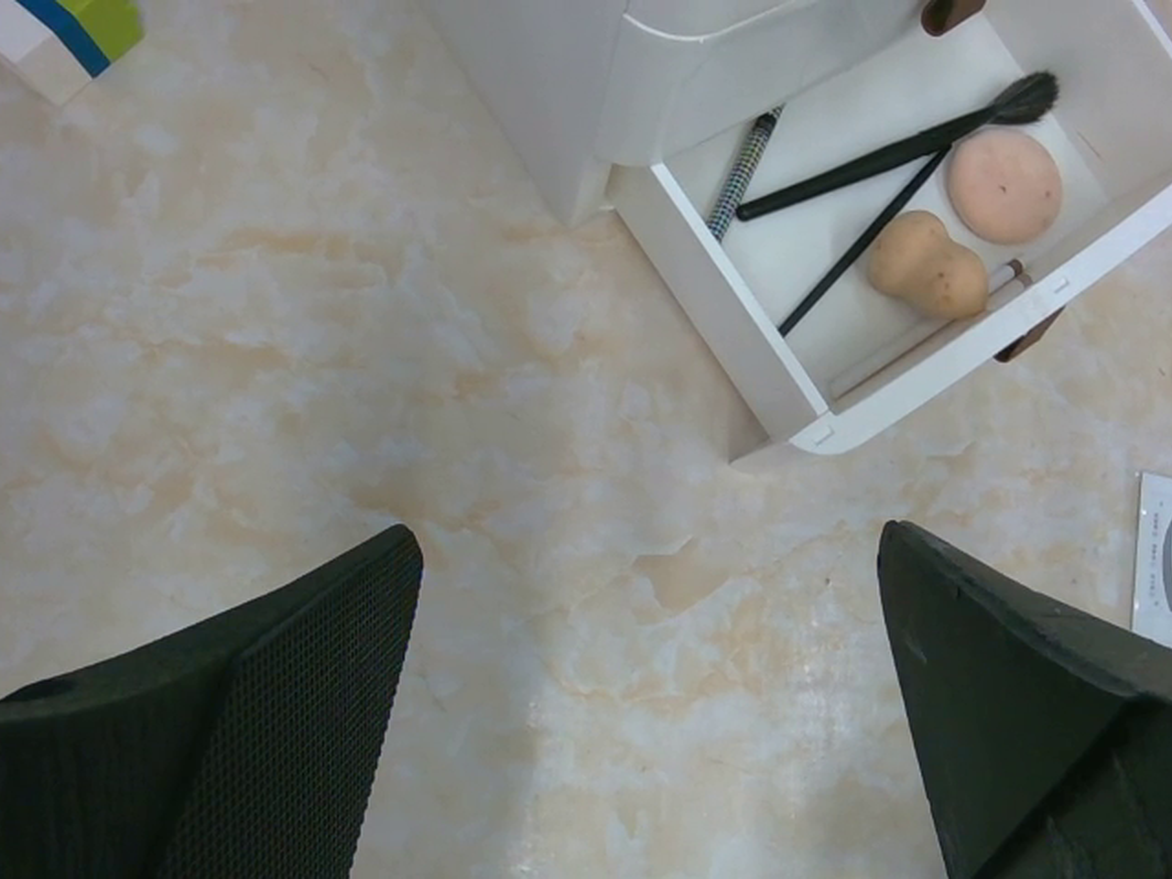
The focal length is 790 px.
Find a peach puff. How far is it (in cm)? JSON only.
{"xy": [1004, 182], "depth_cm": 38.0}
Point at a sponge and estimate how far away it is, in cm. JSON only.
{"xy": [931, 266], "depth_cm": 33.8}
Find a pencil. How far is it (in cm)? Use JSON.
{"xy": [744, 169], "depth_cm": 36.5}
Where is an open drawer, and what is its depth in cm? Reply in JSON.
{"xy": [1031, 293], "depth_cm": 31.4}
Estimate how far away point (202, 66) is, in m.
0.34
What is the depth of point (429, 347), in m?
0.34
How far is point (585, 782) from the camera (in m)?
0.33
